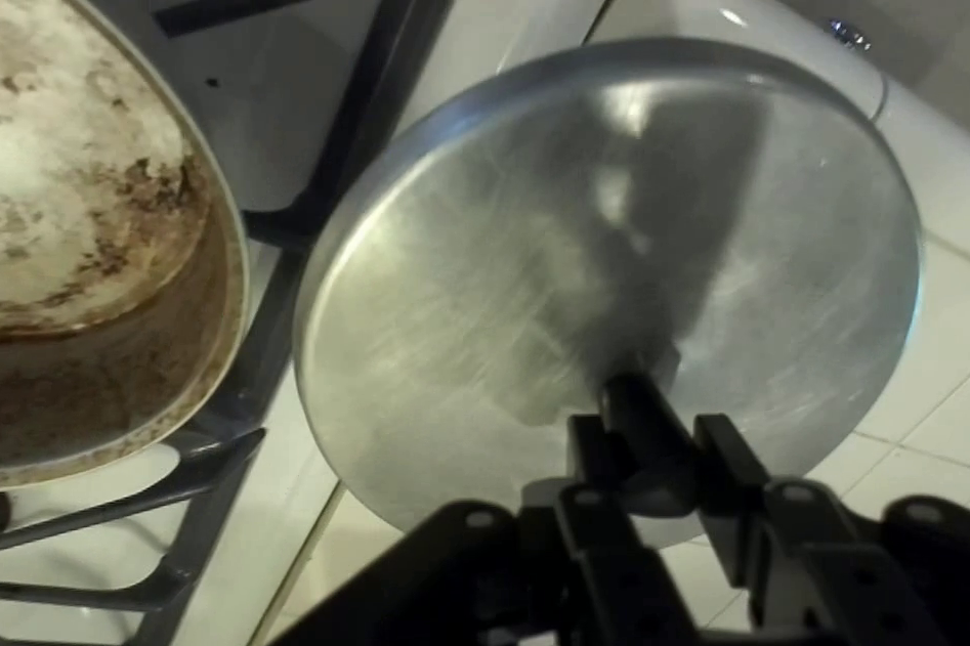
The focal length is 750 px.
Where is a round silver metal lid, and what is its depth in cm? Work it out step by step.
Location: (637, 213)
Endpoints: (297, 315), (917, 229)
Size in pixels = sqrt((917 - 297)^2 + (315 - 229)^2) = 626 px
Real size: about 13.6 cm
Depth = focal length * real size / size in pixels = 750 * 13.6 / 626 = 16.3 cm
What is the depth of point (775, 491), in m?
0.127
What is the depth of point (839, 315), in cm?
17.6
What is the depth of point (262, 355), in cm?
32.1
